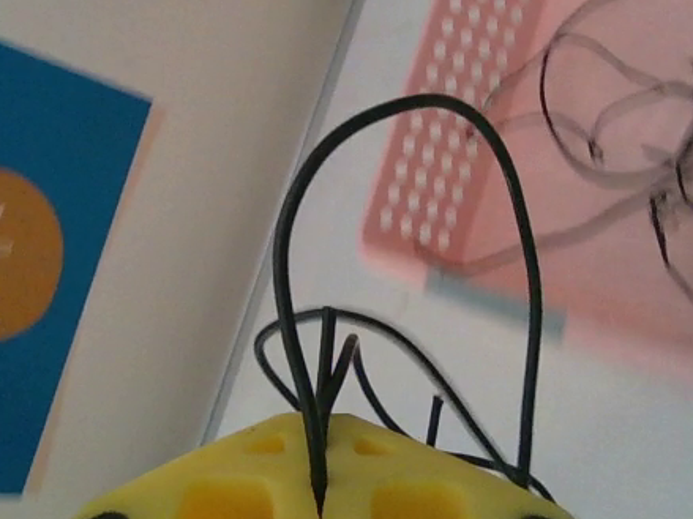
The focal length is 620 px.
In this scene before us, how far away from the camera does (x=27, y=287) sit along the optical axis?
0.561 m

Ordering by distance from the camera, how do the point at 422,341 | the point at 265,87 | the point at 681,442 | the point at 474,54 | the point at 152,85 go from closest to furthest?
1. the point at 681,442
2. the point at 474,54
3. the point at 422,341
4. the point at 152,85
5. the point at 265,87

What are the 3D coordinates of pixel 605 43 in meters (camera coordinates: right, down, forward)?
(0.147, -0.123, 0.351)

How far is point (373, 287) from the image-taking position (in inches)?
18.33

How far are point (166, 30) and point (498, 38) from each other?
0.342 meters

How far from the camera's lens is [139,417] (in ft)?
2.143

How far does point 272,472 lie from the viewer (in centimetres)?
7.4

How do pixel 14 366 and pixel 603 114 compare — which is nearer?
pixel 603 114

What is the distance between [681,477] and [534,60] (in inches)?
9.65

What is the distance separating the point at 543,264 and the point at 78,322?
0.446 metres

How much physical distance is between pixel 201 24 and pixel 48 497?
497 mm

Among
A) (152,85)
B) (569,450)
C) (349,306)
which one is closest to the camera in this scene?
(569,450)

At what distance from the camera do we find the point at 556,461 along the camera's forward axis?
0.325m

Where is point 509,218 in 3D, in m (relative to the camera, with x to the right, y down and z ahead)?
(0.097, -0.025, 0.377)

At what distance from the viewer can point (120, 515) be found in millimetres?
65

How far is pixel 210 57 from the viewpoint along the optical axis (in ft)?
1.986

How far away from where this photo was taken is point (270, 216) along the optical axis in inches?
26.95

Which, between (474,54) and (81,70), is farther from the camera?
(81,70)

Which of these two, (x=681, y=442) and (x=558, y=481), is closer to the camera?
(x=681, y=442)

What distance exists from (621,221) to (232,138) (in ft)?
1.385

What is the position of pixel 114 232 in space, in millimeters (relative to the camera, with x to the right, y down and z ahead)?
(-226, -26, 593)

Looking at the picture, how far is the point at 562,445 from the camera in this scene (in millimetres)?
324

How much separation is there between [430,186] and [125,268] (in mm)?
361
